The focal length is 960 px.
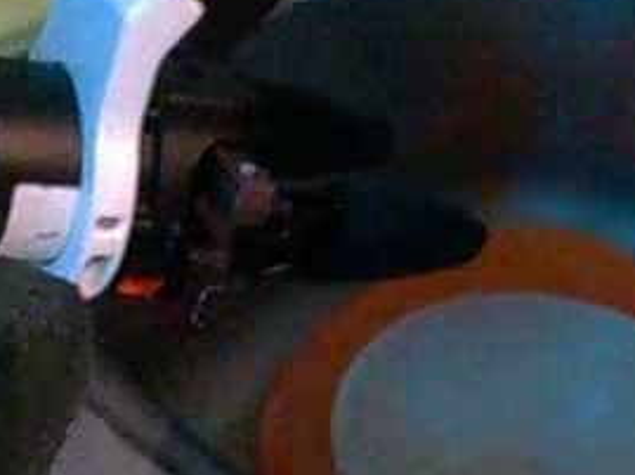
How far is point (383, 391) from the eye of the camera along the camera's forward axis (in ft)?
1.227

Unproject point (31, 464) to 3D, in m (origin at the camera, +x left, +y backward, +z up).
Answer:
(0.027, -0.090, -0.021)

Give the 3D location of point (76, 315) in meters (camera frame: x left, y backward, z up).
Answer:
(0.026, -0.101, -0.008)

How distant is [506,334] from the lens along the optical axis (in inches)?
15.43

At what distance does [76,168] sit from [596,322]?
26.1 cm

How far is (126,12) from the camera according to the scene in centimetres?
18.2

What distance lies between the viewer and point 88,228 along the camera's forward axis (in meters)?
0.195

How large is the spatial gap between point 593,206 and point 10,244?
36.7 centimetres

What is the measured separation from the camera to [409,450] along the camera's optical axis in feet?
1.185

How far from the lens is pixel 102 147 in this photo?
192mm

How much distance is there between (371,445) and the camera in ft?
1.172

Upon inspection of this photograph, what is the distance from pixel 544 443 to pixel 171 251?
221mm

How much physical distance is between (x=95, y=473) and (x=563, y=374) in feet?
0.743

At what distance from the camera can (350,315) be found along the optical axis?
467 millimetres

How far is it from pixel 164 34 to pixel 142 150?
2.7cm

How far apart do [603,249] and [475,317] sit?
0.121 m

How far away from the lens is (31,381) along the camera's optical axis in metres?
0.089

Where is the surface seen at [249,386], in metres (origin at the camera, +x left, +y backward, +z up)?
(0.033, -0.444, -0.069)
